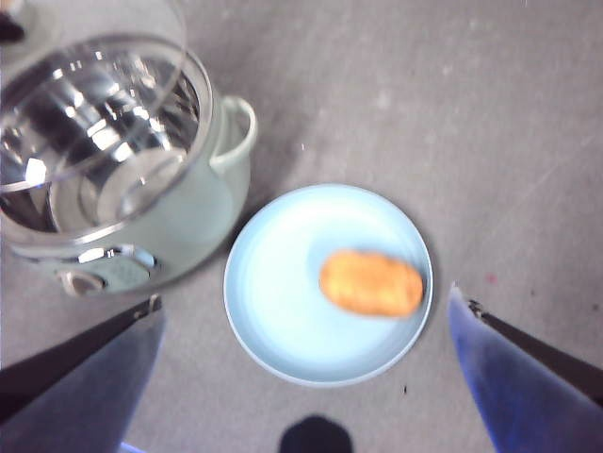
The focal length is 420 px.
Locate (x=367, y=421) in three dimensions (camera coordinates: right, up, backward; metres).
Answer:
(0.051, -0.171, -0.372)

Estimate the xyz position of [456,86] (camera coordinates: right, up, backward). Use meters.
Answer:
(0.174, 0.164, -0.503)

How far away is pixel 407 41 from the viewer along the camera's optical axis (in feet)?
1.79

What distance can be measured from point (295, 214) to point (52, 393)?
379mm

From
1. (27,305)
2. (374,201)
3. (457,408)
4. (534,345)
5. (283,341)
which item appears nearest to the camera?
(534,345)

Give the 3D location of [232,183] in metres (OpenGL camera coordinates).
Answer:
(-0.073, 0.039, -0.403)

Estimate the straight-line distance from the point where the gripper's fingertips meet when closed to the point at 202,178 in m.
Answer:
0.25

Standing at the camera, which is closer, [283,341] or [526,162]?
[283,341]

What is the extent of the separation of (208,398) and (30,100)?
341 mm

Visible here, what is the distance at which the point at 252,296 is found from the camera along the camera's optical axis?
427 mm

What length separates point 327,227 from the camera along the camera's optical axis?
17.63 inches

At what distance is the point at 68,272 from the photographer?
0.35m

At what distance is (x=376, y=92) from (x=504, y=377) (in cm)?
46.4

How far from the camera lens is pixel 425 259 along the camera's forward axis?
401 mm

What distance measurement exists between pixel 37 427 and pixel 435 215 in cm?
41.1

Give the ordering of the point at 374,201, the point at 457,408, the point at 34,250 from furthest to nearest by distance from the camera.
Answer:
the point at 374,201
the point at 457,408
the point at 34,250

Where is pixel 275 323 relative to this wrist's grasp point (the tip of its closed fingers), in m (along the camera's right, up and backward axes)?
(-0.032, -0.069, -0.279)

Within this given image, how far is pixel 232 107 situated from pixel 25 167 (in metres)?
0.22

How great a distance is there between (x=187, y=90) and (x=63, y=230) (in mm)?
188

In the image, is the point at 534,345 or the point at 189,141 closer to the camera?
the point at 534,345

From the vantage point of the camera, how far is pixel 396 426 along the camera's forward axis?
0.37 metres

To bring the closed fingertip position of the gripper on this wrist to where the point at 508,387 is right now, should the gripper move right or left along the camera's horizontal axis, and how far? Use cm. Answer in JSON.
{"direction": "right", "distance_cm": 4.6}

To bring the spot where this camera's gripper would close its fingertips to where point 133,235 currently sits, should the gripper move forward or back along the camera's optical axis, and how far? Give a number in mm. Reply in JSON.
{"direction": "forward", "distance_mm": 212}

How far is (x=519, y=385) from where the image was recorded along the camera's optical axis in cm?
9.5

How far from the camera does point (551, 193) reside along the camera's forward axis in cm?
43.2

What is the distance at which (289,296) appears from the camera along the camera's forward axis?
1.390 feet

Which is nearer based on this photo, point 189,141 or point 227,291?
point 227,291
